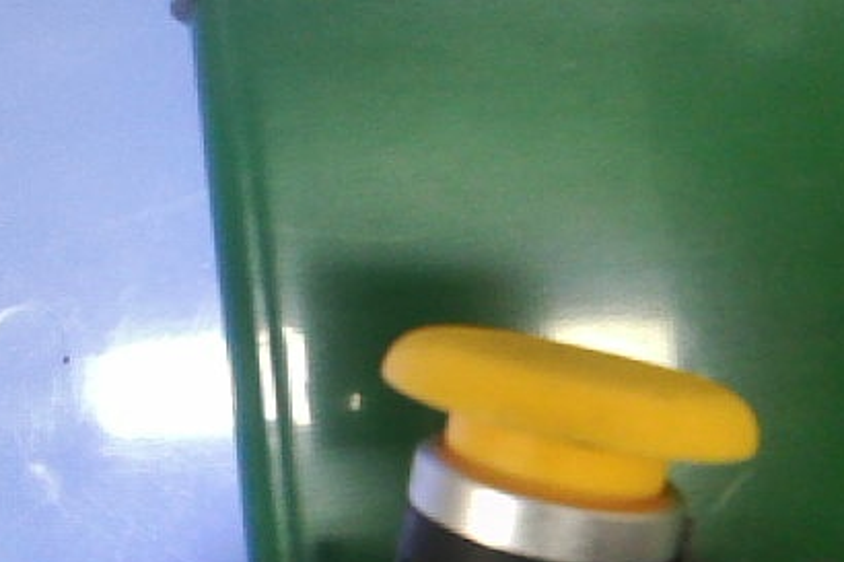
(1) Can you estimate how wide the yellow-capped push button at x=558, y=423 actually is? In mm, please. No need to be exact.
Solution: Approximately 16 millimetres
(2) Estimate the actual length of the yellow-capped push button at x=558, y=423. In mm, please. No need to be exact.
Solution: Approximately 36 millimetres
